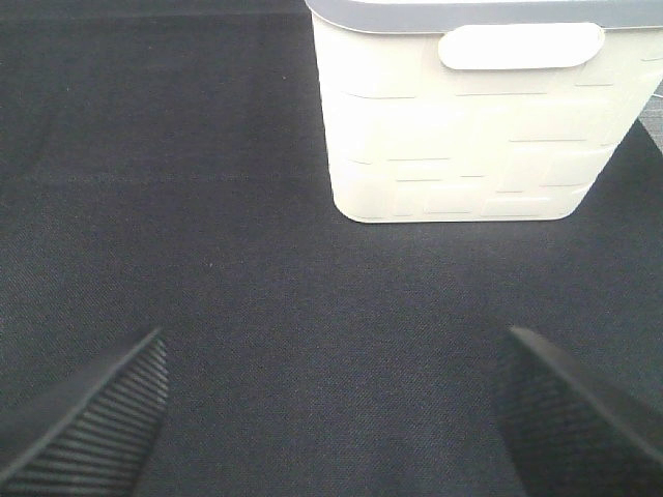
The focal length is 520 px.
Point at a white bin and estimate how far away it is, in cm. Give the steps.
Pixel: (480, 109)
Opposite edges: (323, 111), (639, 111)
Span in pixels = 639 − 323 = 316 px
Real span ≈ 21.0 cm
Depth = focal length × real span / span in pixels = 520 × 21.0 / 316 = 34.6 cm
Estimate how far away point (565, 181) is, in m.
0.409
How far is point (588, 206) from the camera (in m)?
0.476
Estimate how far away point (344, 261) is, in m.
0.436
